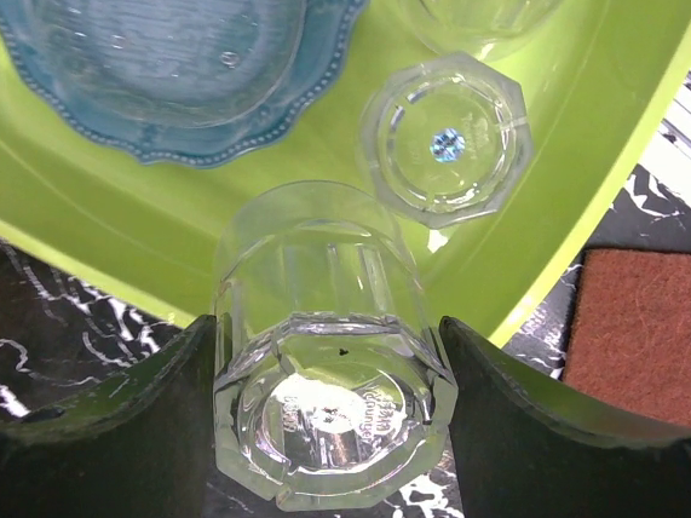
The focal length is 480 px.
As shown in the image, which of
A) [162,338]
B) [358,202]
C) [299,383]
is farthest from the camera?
[162,338]

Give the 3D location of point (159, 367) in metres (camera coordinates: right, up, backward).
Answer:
(-0.041, -0.024, -0.102)

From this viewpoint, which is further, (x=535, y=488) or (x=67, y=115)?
(x=67, y=115)

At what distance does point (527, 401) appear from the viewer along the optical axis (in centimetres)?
8.3

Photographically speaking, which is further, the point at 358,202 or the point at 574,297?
the point at 574,297

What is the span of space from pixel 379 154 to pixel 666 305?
0.200 meters

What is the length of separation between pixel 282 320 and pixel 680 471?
0.292ft

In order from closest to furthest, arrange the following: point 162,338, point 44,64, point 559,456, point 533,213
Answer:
point 559,456, point 533,213, point 44,64, point 162,338

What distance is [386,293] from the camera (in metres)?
0.132

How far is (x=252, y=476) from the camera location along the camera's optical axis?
0.117m

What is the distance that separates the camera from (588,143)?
0.704 feet

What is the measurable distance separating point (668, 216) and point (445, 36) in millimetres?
162

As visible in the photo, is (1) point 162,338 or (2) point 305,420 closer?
(2) point 305,420

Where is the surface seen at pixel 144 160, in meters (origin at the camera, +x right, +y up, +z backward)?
(-0.110, 0.054, -0.260)

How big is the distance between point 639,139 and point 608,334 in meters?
0.134

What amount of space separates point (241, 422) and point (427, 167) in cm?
12.1

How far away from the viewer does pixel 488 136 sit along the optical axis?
18.2cm

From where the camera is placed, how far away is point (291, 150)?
0.277m

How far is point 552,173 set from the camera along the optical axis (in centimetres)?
23.3

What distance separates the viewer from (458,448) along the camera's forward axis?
12.2 cm

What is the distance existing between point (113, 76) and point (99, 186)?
2.52 inches

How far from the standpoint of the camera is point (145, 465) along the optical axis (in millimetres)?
79

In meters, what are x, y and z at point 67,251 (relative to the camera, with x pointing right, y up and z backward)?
(-0.132, 0.004, -0.222)
